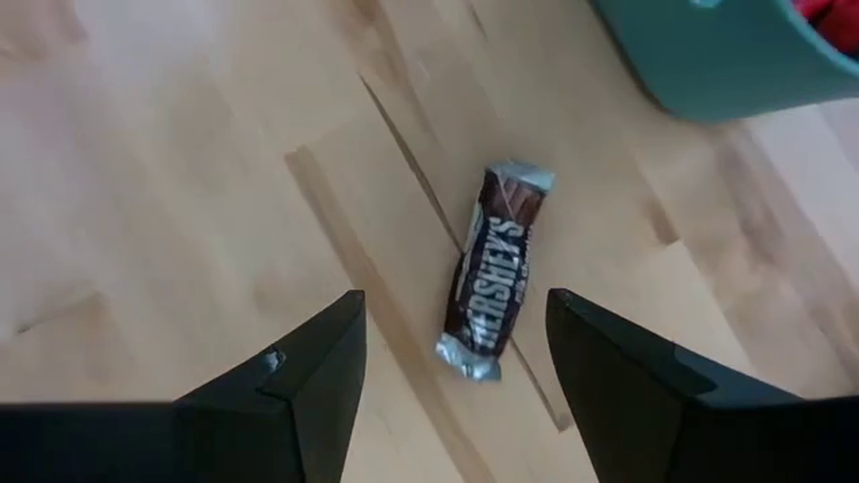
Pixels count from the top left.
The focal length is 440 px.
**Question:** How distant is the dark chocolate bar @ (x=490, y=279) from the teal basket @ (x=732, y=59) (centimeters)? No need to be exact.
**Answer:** 11 cm

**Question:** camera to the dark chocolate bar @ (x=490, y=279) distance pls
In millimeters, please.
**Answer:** 167 mm

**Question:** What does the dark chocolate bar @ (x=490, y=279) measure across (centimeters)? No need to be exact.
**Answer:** 3 cm

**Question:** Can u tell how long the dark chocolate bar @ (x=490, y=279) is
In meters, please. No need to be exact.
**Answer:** 0.09 m

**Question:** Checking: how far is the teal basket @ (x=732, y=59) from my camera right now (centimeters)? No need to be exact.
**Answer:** 14 cm

